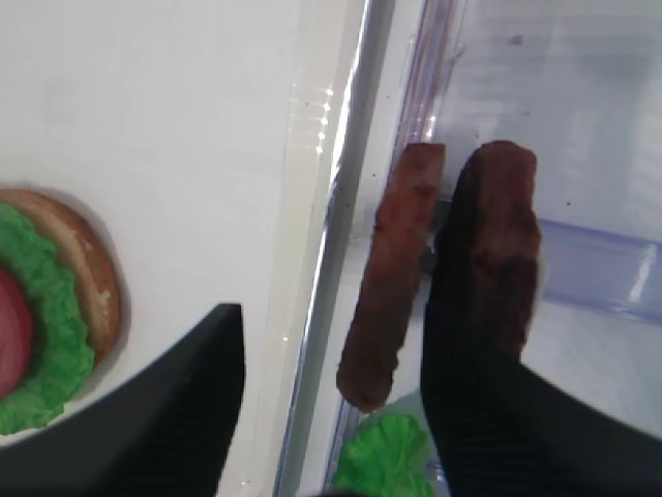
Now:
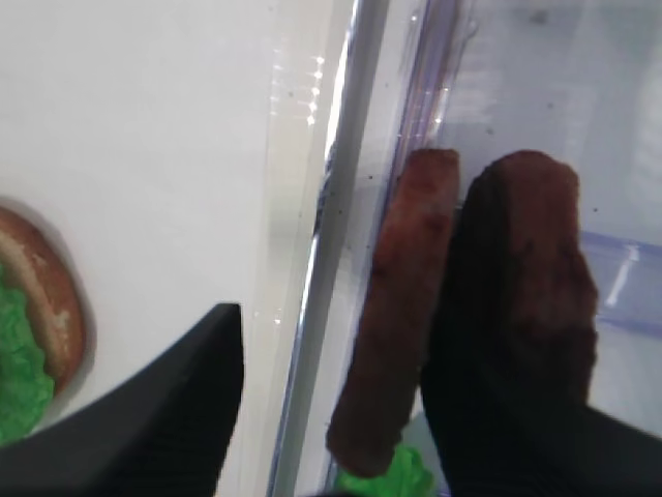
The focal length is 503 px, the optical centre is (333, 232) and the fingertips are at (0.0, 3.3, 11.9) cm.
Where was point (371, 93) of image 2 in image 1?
[375, 104]
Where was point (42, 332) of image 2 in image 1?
[87, 308]
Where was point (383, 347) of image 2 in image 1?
[383, 284]
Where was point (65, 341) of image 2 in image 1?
[106, 317]
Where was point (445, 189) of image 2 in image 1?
[432, 168]
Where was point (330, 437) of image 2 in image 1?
[340, 373]
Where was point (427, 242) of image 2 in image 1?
[417, 204]
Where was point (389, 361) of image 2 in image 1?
[387, 294]
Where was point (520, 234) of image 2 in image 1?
[486, 194]
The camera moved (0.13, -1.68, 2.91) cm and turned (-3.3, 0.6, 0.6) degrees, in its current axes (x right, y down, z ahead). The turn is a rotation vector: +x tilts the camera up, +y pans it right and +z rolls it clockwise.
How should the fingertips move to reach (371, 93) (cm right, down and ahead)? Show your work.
Match in image 1: (375, 104)
Lens distortion: small
With the camera's turn undone = (375, 104) rotated by (3.3, -0.6, -0.6) degrees = (369, 72)
Parallax in y = 72 - 93 = -21 px
Pixels from centre = 72 - 232 = -160 px
Depth = (focal length * move down - pixels from centre * move ahead) / parallax = (503 * (-1.68) - (-160) * 2.91) / (-21) = (-845.04 - (-465.6)) / (-21) = -379.44 / (-21) = 18.1 cm
Right of the camera = (x - centre x) * depth / focal length = (371 - 333) * 18.1 / 503 = 1.4 cm
Down from the camera = (y - centre y) * depth / focal length = (93 - 232) * 18.1 / 503 = -5.0 cm
From the fingertips = (right, down, depth) - fingertips = (1.4, -5.0, 18.1) - (0.0, 3.3, 11.9) = (1.4, -8.3, 6.2) cm
Between the fingers? no
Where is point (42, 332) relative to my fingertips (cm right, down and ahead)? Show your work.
Match in image 1: (87, 308)
Lens distortion: small
With the camera's turn undone = (87, 308) rotated by (3.3, -0.6, -0.6) degrees = (83, 281)
Parallax in y = 281 - 332 = -51 px
Pixels from centre = 281 - 232 = 49 px
Depth = (focal length * move down - pixels from centre * move ahead) / parallax = (503 * (-1.68) - 49 * 2.91) / (-51) = (-845.04 - 142.59) / (-51) = -987.63 / (-51) = 19.4 cm
Right of the camera = (x - centre x) * depth / focal length = (42 - 333) * 19.4 / 503 = -11.2 cm
Down from the camera = (y - centre y) * depth / focal length = (332 - 232) * 19.4 / 503 = 3.9 cm
From the fingertips = (right, down, depth) - fingertips = (-11.2, 3.9, 19.4) - (0.0, 3.3, 11.9) = (-11.2, 0.6, 7.5) cm
Between the fingers? no
